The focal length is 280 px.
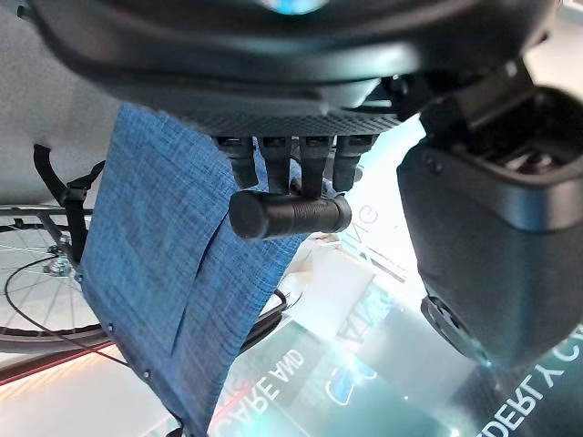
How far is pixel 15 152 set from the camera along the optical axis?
25.41 inches

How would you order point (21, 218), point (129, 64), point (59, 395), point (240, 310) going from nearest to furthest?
point (129, 64) < point (240, 310) < point (21, 218) < point (59, 395)

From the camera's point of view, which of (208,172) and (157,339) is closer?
(208,172)

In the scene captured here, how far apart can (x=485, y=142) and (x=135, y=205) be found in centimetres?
48.7

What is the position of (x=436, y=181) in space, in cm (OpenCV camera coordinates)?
(3.3, -1.1, 6.9)

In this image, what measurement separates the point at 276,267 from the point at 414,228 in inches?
9.30

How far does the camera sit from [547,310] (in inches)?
2.45

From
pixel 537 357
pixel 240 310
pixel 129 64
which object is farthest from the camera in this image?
pixel 240 310

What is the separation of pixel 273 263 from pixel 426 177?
0.819 ft

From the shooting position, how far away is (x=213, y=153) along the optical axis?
0.361 meters

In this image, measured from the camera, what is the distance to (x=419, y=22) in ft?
0.144

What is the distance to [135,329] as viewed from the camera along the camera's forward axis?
18.76 inches

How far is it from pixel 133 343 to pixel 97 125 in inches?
23.99

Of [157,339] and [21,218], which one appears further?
[21,218]

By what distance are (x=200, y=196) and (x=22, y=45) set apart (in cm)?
58.4

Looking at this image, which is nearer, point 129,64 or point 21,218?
point 129,64

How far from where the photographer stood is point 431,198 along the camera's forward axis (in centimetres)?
7.2

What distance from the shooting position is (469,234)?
6.6 centimetres

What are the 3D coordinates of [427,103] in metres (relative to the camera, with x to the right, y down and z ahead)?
(0.027, -0.027, 0.061)

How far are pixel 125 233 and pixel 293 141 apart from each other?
42.5 centimetres

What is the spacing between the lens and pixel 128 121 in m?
0.436

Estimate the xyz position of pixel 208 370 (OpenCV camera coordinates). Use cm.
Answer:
(-12.9, 19.2, 36.9)

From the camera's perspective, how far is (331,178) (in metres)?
0.188
